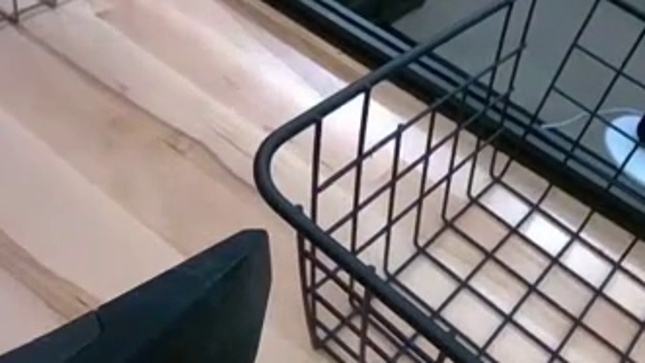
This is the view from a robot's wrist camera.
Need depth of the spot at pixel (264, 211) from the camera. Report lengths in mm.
Close to 341 millimeters.
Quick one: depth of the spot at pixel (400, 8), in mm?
Its depth is about 1895 millimeters.
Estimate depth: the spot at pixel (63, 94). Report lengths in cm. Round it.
I'd say 38 centimeters.
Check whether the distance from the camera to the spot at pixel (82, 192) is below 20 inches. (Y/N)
Y.
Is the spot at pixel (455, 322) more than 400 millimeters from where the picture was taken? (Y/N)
N.
